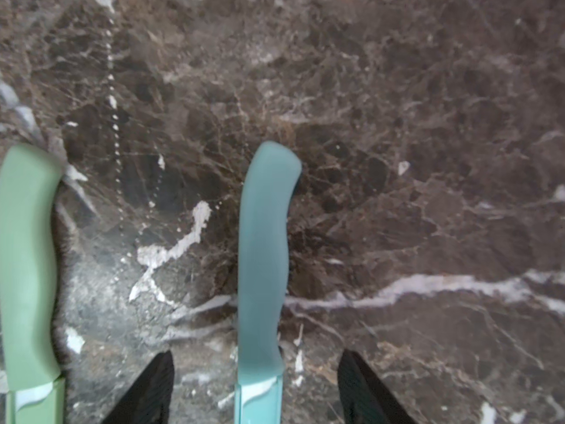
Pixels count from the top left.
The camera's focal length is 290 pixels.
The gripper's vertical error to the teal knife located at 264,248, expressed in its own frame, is 2.6 cm up.
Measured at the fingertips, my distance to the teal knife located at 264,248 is 3.7 cm.
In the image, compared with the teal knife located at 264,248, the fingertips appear lower.
